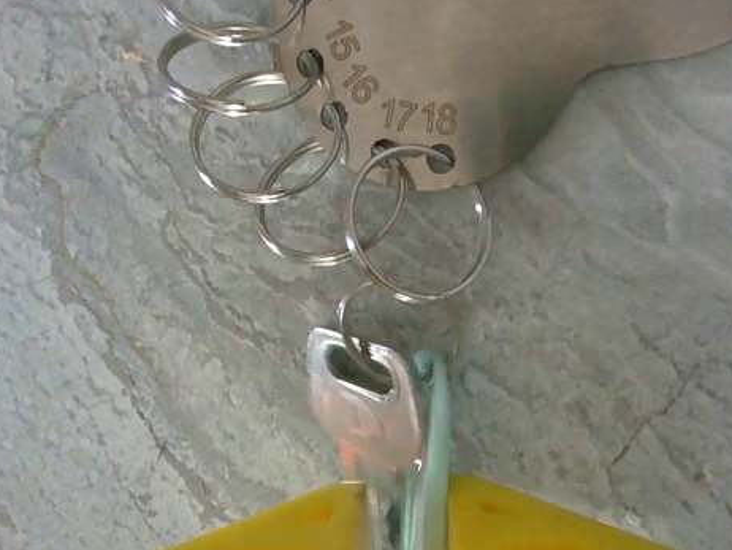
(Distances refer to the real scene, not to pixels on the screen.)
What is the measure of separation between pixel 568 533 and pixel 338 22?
0.078 metres

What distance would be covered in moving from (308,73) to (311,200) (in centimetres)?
2.0

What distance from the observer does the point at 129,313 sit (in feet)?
0.384

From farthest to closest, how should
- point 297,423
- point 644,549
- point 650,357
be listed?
point 297,423, point 650,357, point 644,549

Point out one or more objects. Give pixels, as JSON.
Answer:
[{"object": "end ring", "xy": [417, 229]}]

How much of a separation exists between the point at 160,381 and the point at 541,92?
0.084 m

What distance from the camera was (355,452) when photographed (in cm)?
10.4

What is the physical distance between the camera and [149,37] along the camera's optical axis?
10.5 centimetres

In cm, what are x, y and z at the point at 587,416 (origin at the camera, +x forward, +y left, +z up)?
(9.4, -3.4, -2.2)

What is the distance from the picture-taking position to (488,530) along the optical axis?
73 millimetres

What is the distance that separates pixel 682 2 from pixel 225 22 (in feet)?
0.222

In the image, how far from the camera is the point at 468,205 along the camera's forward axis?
93mm

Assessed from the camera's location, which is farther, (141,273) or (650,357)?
(141,273)

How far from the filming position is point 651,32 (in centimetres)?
8.1

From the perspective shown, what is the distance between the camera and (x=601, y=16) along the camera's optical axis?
0.083 metres

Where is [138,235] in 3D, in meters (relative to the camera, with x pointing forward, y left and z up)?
(0.113, 0.041, 0.007)

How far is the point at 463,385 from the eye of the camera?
9.9 centimetres

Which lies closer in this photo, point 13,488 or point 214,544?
point 214,544
